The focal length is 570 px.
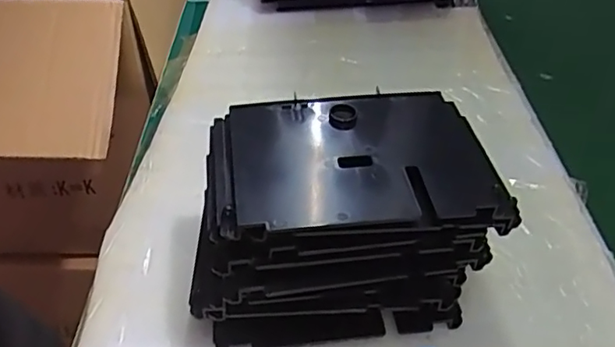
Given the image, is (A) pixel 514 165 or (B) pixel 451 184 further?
(A) pixel 514 165

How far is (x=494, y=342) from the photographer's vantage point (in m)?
0.41

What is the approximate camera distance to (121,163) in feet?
2.53

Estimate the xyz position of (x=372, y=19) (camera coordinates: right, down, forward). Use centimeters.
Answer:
(9.2, -21.9, 80.3)

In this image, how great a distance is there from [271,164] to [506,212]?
15.7cm

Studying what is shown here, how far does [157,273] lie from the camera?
1.531ft

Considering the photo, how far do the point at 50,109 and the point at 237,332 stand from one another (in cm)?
43.7

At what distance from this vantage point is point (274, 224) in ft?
1.10

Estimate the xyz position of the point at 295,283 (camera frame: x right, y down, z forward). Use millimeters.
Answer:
(-8, 71, 367)

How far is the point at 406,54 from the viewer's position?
724 millimetres

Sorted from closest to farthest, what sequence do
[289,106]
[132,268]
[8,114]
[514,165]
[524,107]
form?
[289,106]
[132,268]
[514,165]
[524,107]
[8,114]

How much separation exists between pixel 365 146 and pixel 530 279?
0.610 feet

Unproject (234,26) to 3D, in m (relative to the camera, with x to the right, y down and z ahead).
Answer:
(-0.104, -0.210, 0.804)

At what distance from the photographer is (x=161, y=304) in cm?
44.2

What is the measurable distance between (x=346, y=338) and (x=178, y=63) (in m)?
0.45

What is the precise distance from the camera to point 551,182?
53.8cm

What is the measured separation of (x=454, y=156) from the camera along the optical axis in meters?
0.40

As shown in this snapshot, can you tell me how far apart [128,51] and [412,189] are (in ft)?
1.49

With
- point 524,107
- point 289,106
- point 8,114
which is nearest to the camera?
point 289,106

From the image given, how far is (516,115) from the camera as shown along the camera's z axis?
61.4 cm

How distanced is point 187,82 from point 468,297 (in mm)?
410

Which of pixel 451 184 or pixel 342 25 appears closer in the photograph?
pixel 451 184

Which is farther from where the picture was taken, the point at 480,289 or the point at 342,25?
the point at 342,25
